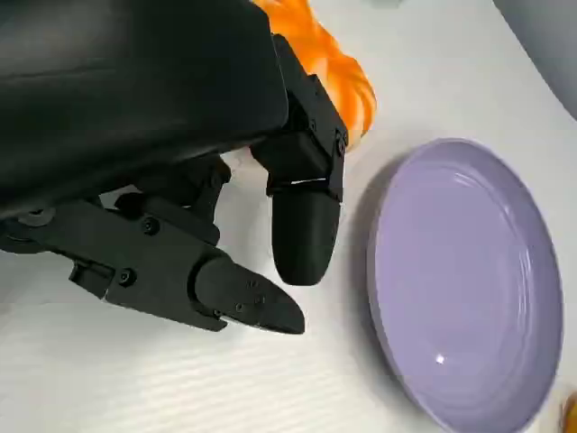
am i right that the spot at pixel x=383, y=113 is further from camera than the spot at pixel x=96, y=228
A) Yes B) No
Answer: A
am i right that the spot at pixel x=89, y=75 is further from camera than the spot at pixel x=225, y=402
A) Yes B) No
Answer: B
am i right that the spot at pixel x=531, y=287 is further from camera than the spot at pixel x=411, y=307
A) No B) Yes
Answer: B
